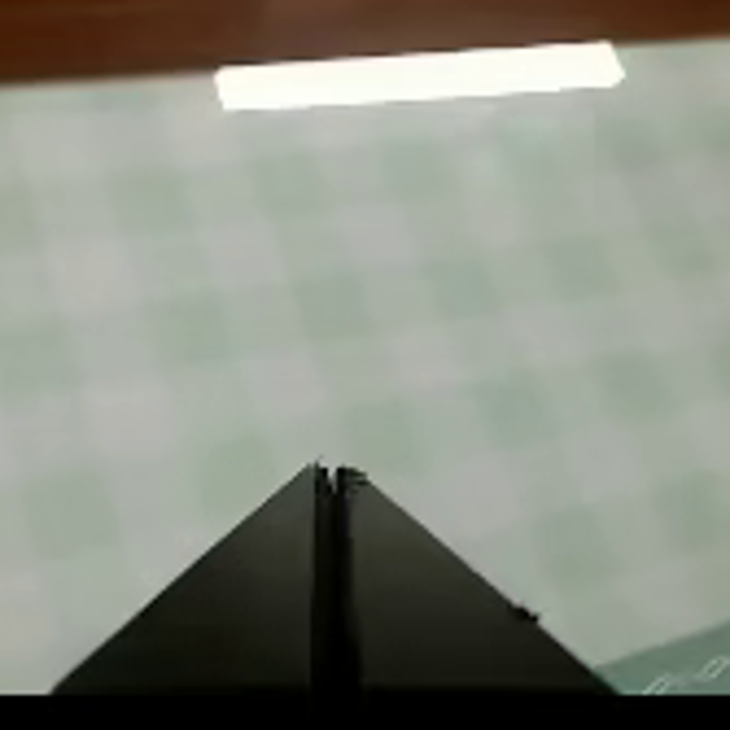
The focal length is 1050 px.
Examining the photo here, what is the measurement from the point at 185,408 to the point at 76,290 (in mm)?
77

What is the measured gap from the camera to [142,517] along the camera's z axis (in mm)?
466

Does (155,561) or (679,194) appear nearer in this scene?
(155,561)

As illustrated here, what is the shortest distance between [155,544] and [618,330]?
0.28 metres

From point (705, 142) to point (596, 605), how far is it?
0.30m

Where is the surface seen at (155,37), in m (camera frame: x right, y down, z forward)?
(-0.111, -0.174, 0.551)

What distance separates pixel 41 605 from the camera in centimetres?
44.1

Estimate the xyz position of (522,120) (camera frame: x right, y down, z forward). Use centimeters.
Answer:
(9.1, -14.2, 60.6)

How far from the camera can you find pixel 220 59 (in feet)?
1.83

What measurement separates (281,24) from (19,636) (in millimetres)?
348

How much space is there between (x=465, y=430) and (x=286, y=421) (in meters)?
0.09

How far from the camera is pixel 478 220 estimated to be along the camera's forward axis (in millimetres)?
574

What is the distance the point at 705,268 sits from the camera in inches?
24.08

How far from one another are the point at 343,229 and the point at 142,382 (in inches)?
5.34

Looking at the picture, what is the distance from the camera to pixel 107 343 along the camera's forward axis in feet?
1.61

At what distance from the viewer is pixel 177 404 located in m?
0.49

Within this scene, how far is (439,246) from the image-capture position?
56.1 centimetres

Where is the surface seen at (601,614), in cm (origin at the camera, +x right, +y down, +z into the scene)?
(11.4, 12.1, 51.3)

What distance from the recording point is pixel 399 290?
547 millimetres
